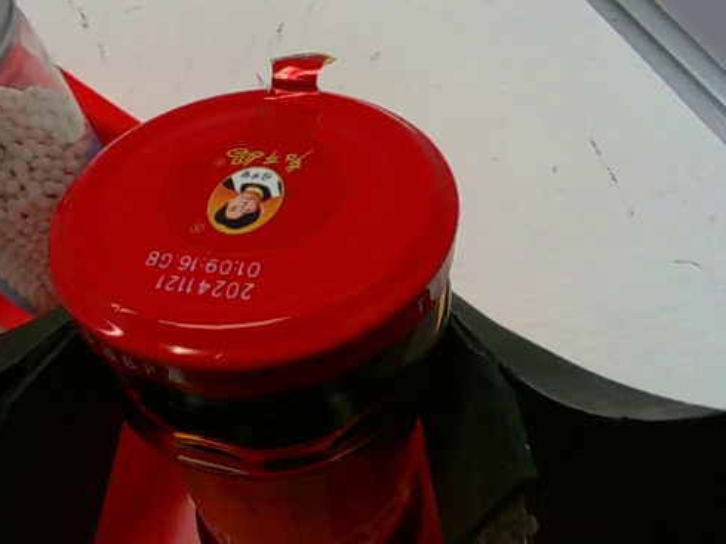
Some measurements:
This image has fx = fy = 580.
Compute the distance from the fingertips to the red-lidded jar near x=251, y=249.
Something like 69 mm.
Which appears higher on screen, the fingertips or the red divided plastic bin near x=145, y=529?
The fingertips are higher in the image.
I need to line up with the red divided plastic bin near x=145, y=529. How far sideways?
About 47 mm to the left, I think.
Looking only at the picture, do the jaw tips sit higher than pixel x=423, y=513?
Yes.
